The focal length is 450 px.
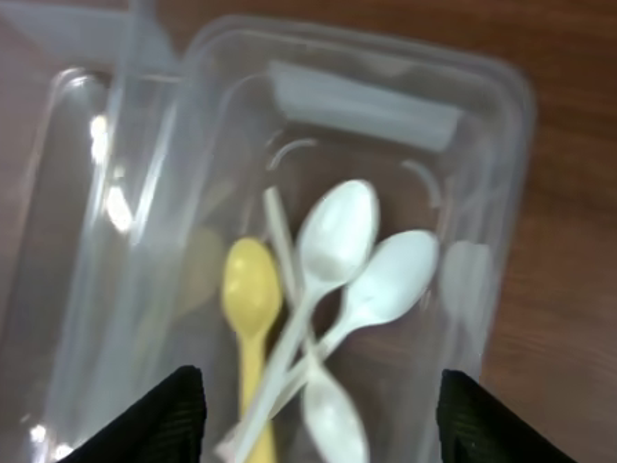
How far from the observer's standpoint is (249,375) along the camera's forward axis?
0.794ft

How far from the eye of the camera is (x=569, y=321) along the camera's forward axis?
237 mm

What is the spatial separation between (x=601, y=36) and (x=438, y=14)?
0.093 metres

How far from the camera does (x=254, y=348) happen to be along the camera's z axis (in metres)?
0.243

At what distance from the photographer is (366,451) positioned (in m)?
0.232

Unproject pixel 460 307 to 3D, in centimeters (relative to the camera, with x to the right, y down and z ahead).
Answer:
(8.4, 4.2, 24.6)

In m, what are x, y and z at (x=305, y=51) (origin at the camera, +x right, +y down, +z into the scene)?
(-0.001, -0.071, 0.176)

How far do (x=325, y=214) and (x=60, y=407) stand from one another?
0.655 feet

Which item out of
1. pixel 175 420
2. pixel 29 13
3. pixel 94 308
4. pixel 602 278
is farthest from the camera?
pixel 29 13

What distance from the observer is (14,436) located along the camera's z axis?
278 mm

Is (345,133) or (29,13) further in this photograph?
(29,13)

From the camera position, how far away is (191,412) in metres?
0.088

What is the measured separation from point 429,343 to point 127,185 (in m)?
0.205

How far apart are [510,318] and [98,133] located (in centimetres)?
27.2

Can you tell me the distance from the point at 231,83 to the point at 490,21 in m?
0.161

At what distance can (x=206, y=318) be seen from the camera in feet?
0.876

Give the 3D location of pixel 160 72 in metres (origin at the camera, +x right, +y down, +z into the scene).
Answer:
(-0.094, -0.101, 0.285)

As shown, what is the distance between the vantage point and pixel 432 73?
166 mm

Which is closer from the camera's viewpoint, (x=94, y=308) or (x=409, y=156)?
(x=409, y=156)

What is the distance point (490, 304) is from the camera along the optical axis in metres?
0.244

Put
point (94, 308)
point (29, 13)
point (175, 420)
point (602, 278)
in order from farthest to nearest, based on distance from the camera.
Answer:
point (29, 13), point (94, 308), point (602, 278), point (175, 420)

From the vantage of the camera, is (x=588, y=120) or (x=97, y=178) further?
(x=97, y=178)

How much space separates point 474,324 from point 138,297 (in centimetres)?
19.7
